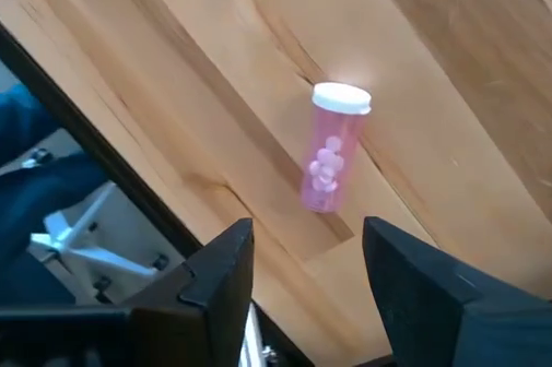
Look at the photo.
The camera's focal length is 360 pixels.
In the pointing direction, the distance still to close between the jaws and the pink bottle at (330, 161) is 9 centimeters.
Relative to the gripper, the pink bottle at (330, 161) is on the right.
